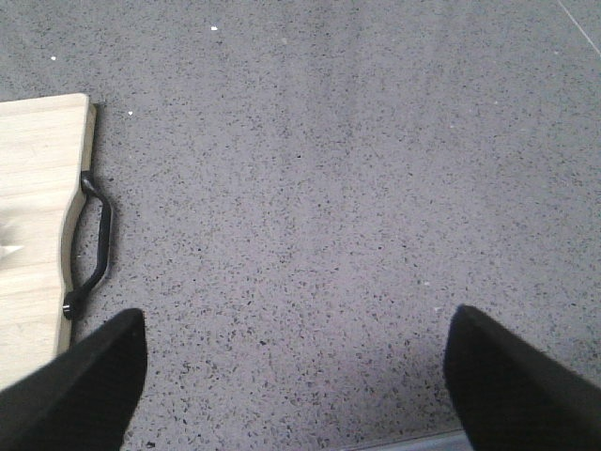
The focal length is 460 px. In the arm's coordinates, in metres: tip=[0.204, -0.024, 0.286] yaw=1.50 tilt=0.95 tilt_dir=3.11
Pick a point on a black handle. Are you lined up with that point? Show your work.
Black handle: pixel (104, 231)
Spot straight below the gripper: (326, 442)
Error right in the picture ≈ -0.147 m
Error up in the picture ≈ 0.137 m
Picture right, in the arm's axes = (cos(yaw), sin(yaw)) = (cos(1.50), sin(1.50)) = (0.071, 0.997)
Picture up, in the arm's axes = (-sin(yaw), cos(yaw)) = (-0.997, 0.071)
Move = error right * picture right + error up * picture up = -0.147 * (0.071, 0.997) + 0.137 * (-0.997, 0.071) = (-0.147, -0.137) m
New position = tip + move = (0.204, -0.024) + (-0.147, -0.137) = (0.057, -0.161) m
Distance to move = sqrt((-0.147)^2 + (-0.137)^2) = 0.201 m
Lined up (within 0.02 m)? 0.201 >= 0.02, so no
